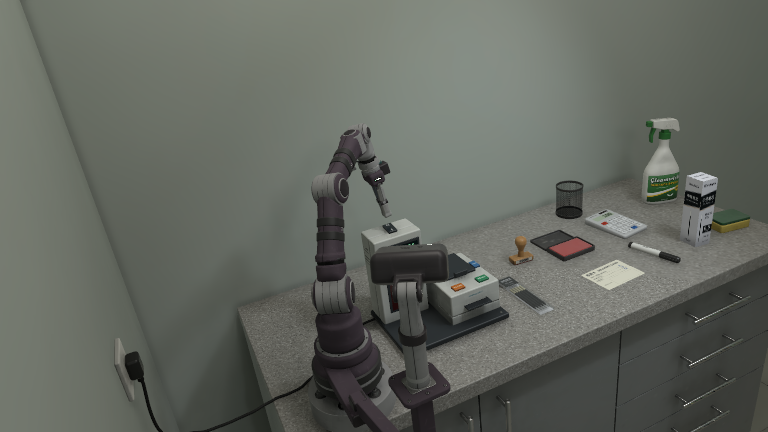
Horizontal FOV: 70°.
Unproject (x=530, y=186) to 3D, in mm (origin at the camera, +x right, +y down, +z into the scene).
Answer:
(472, -95, 1757)

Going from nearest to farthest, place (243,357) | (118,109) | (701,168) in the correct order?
(118,109)
(243,357)
(701,168)

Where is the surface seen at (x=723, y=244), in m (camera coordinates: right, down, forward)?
(0.905, 0.076, 1.452)

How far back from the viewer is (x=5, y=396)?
1.470 feet

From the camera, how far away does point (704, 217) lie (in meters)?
1.426

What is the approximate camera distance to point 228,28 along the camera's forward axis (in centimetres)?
123.0

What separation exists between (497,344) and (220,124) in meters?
0.814

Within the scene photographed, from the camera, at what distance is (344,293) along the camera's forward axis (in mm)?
950

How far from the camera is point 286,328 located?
1.347m

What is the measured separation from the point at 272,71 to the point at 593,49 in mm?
1002

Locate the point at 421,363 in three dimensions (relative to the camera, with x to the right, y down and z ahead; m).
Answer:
(0.045, 0.176, 0.649)

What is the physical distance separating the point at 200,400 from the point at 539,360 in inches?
36.86

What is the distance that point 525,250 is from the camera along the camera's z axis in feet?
5.093

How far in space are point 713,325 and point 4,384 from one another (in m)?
1.568

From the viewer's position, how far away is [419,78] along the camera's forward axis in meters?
1.468

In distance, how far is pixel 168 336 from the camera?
1.414 metres

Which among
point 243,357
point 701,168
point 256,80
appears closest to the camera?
point 256,80

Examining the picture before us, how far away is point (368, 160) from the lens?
45.62 inches

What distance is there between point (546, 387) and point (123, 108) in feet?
3.724

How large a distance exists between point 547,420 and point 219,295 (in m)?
0.877

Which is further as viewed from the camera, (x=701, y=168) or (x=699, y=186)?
(x=701, y=168)

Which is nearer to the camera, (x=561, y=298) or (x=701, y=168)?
(x=561, y=298)
